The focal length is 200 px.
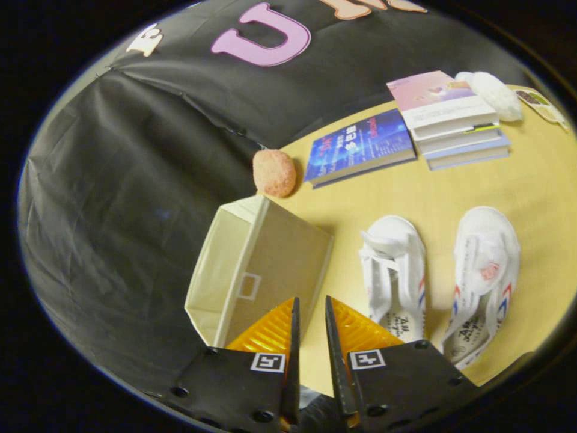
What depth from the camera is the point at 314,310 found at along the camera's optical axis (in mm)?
326

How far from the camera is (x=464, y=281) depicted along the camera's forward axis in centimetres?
13.0

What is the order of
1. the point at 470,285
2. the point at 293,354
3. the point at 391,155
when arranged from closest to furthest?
the point at 293,354 < the point at 470,285 < the point at 391,155

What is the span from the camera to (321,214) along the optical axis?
43.6 cm

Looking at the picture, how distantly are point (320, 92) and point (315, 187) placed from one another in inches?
16.66

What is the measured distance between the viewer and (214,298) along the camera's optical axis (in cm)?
36.2

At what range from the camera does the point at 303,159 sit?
1.978 ft

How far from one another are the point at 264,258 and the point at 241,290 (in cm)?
6.0

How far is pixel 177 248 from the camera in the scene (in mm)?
654

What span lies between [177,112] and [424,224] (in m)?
0.96

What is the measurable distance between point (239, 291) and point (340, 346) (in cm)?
18.7

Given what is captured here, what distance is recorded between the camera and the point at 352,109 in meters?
0.59

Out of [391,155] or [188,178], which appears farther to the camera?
[188,178]

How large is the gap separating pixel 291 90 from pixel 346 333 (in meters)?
0.77

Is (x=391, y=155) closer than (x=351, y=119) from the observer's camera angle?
Yes

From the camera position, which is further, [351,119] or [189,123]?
[189,123]

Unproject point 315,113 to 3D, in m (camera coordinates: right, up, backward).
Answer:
(0.089, 0.450, -0.653)

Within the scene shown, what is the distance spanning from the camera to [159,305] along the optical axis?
21.94 inches

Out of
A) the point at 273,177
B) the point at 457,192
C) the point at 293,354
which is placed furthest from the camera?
the point at 273,177

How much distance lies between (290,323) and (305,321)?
26.9cm

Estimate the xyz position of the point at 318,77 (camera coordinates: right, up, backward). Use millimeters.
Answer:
(79, 534, -495)

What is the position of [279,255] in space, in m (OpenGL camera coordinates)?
(-0.015, -0.065, -0.285)

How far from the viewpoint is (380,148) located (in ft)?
1.10
